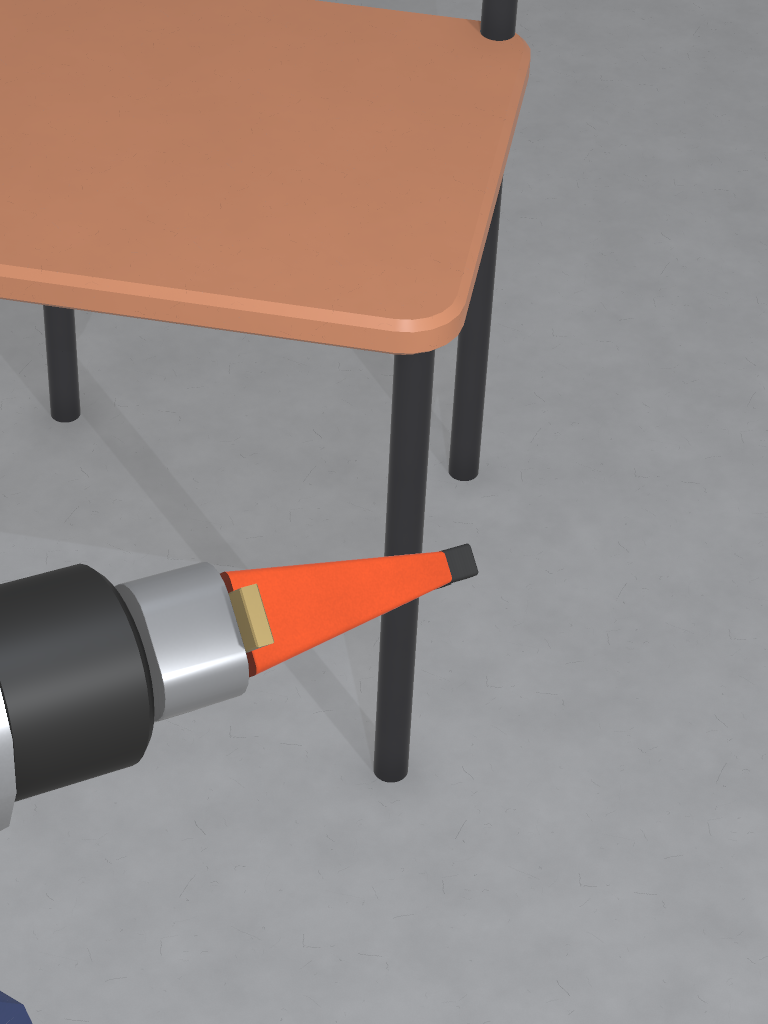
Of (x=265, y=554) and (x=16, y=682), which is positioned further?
(x=265, y=554)

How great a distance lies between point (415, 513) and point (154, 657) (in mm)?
1033

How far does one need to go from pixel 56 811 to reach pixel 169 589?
120.9 centimetres

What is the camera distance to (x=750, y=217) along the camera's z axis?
8.278ft

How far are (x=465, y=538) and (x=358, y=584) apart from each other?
4.566ft

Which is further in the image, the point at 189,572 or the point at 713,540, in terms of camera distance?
the point at 713,540

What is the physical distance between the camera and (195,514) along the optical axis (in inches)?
83.99

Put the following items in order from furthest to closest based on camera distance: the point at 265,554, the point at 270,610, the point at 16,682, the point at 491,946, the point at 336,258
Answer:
the point at 265,554
the point at 491,946
the point at 336,258
the point at 270,610
the point at 16,682

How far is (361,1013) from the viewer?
5.673ft

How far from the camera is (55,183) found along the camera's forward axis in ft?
5.590

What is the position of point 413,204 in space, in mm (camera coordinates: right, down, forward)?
(21, -221, 1701)

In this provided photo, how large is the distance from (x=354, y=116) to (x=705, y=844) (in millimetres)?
628

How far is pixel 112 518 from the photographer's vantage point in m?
2.125

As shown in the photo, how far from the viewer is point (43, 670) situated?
671 mm

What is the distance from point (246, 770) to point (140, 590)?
1.231m

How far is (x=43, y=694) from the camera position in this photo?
0.670 metres

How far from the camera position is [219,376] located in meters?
2.285

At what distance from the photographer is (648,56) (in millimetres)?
2766

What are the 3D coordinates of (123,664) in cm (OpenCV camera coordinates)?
(-7.5, 4.4, 68.2)

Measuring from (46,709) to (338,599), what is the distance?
0.104m

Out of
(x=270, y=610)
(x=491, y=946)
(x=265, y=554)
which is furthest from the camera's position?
(x=265, y=554)

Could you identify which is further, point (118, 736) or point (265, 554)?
point (265, 554)

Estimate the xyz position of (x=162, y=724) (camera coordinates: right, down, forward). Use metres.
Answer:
(-0.181, 0.174, 1.938)
